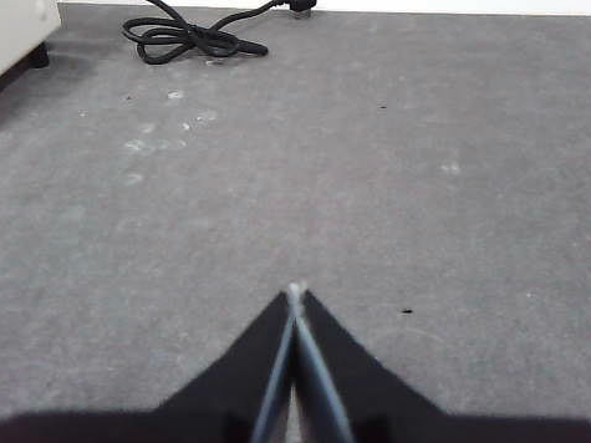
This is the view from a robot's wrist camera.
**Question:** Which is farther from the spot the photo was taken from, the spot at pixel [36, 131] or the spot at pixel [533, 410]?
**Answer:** The spot at pixel [36, 131].

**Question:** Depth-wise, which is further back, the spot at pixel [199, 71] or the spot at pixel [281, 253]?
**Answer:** The spot at pixel [199, 71].

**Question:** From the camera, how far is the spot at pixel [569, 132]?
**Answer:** Roughly 0.445 m.

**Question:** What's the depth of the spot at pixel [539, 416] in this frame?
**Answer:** Roughly 0.242 m.

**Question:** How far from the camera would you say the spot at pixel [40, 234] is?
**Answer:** Roughly 0.333 m.

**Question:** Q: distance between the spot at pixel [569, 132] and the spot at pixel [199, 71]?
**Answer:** Roughly 0.332 m.

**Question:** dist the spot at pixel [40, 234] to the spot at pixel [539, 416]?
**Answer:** Roughly 0.279 m.

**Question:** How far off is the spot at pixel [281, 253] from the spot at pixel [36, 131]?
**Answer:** Roughly 0.238 m.

